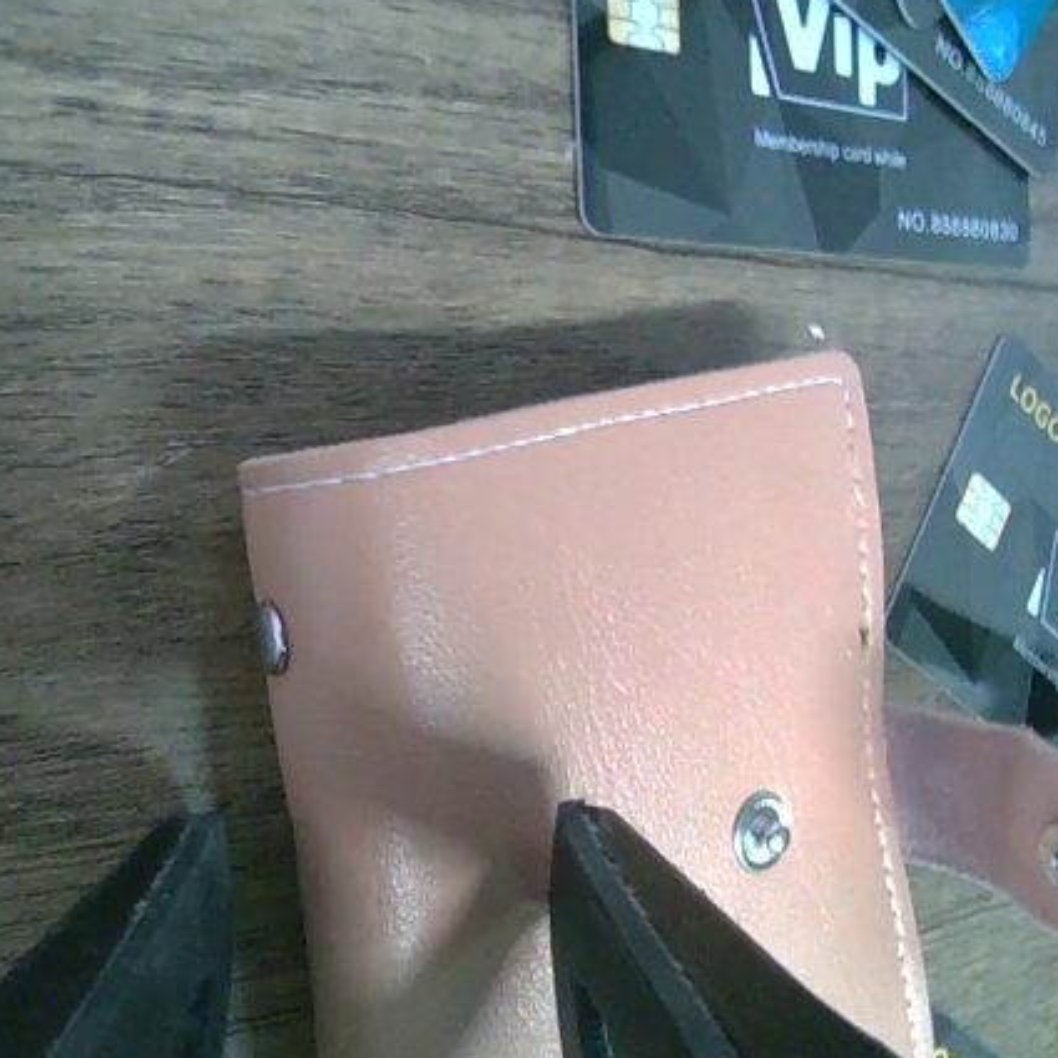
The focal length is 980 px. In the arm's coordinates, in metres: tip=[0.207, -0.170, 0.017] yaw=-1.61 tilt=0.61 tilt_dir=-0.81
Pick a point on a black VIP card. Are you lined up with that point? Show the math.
Black VIP card: pixel (743, 113)
Spot straight below the gripper: (392, 869)
Offset right in the image ≈ 0.056 m
Offset up in the image ≈ 0.085 m
Image right, in the arm's axes = (cos(yaw), sin(yaw)) = (cos(-1.61), sin(-1.61)) = (-0.039, -0.999)
Image up, in the arm's axes = (-sin(yaw), cos(yaw)) = (0.999, -0.039)
Move = offset right · image right + offset up · image up = 0.056 · (-0.039, -0.999) + 0.085 · (0.999, -0.039) = (0.083, -0.059) m
Goal = tip + move = (0.207, -0.170) + (0.083, -0.059) = (0.290, -0.229) m
Length of the move = √(0.083² + (-0.059)²) = 0.102 m
Lined up (within 0.02 m)? 0.102 ≥ 0.02, so no
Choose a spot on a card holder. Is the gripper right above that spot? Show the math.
Card holder: pixel (606, 598)
Spot straight below the gripper: (392, 869)
Offset right in the image ≈ 0.022 m
Offset up in the image ≈ 0.026 m
Image right, in the arm's axes = (cos(yaw), sin(yaw)) = (cos(-1.61), sin(-1.61)) = (-0.039, -0.999)
Image up, in the arm's axes = (-sin(yaw), cos(yaw)) = (0.999, -0.039)
Move = offset right · image right + offset up · image up = 0.022 · (-0.039, -0.999) + 0.026 · (0.999, -0.039) = (0.025, -0.023) m
Goal = tip + move = (0.207, -0.170) + (0.025, -0.023) = (0.232, -0.193) m
Length of the move = √(0.025² + (-0.023)²) = 0.034 m
Lined up (within 0.02 m)? 0.034 ≥ 0.02, so no
